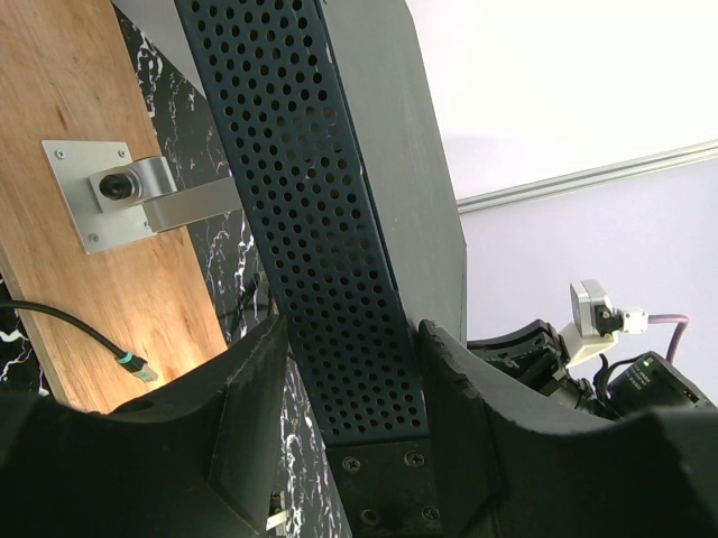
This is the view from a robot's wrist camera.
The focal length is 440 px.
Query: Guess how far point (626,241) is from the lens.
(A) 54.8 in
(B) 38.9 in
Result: (B)
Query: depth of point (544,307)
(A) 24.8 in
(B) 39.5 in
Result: (B)
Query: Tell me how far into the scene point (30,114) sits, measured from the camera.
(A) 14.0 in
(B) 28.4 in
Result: (A)
